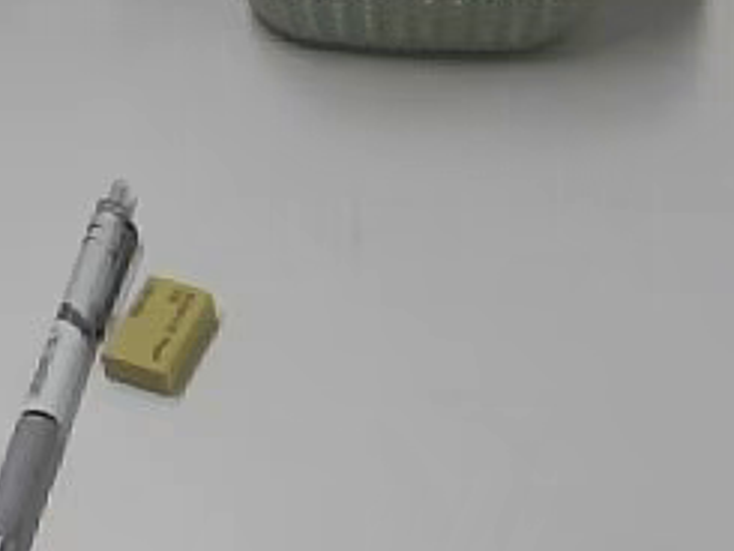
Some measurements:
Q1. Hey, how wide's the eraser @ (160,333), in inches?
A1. Maybe 1.0 inches.

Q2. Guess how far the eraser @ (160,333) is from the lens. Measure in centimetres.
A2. It's about 41.1 centimetres away.

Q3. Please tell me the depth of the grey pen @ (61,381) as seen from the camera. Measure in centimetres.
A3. 40.4 centimetres, roughly.

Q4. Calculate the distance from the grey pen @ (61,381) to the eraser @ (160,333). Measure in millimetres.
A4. They're about 30 millimetres apart.

